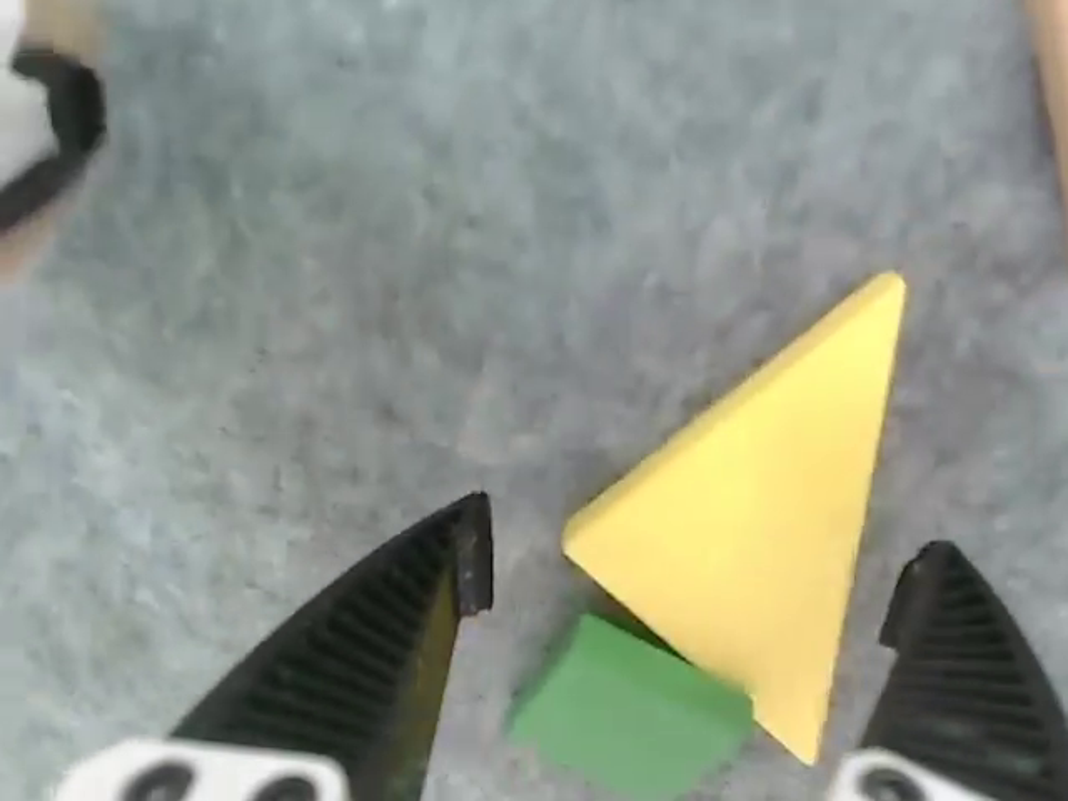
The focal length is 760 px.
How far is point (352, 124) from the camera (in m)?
0.113
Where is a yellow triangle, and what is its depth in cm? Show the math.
Pixel: (728, 541)
Edge pixels: (628, 475), (863, 520)
Apparent span = √((863 − 628)² + (520 − 475)²) = 239 px
True span ≈ 4.0 cm
Distance = focal length × true span / apparent span = 760 × 4.0 / 239 = 12.7 cm
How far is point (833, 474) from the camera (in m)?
0.126
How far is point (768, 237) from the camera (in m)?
0.116
